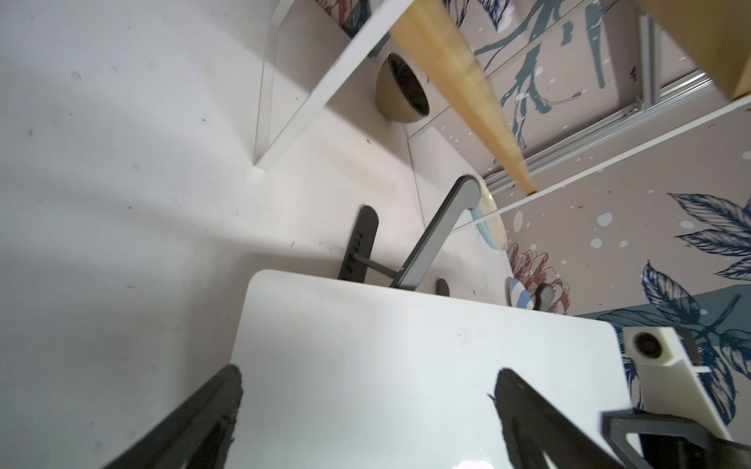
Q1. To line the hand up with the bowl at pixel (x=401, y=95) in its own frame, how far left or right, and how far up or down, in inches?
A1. 1.9 inches to the right; 3.1 inches up

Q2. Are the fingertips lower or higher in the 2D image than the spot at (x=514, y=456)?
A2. higher

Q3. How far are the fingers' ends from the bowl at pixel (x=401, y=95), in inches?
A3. 15.9 inches

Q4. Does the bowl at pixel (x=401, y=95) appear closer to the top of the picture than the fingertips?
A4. yes

